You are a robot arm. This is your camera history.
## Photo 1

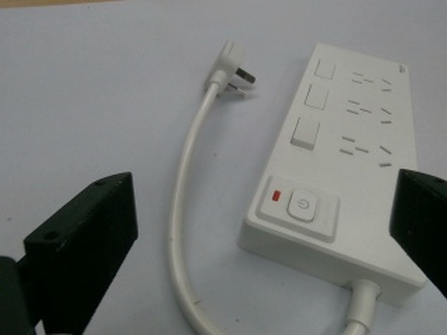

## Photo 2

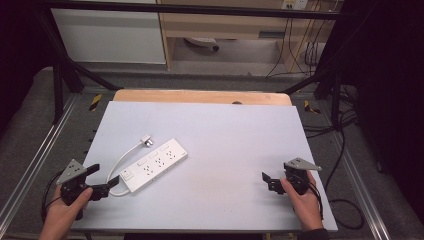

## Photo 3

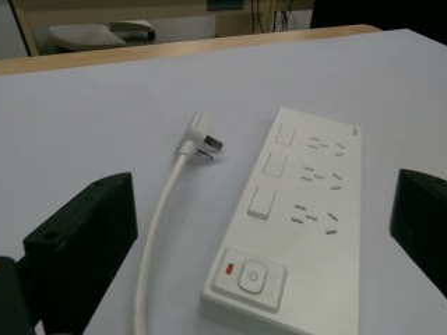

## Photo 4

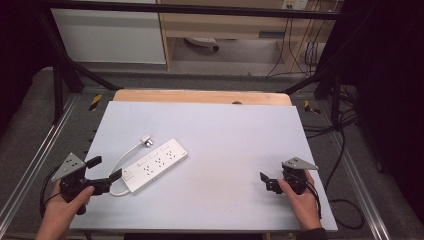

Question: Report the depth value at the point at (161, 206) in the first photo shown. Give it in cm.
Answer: Around 17.4 cm

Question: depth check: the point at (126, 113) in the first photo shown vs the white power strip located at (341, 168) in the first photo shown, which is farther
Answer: The point at (126, 113) in the first photo shown

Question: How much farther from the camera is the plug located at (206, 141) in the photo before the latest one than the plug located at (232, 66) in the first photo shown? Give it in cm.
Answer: 4.0 cm

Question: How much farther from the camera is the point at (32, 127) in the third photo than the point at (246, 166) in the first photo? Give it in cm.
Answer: 9.2 cm

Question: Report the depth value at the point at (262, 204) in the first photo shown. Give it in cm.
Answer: Around 14.7 cm

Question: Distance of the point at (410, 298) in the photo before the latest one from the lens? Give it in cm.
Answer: Around 19.5 cm

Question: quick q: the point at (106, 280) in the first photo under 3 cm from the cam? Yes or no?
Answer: No

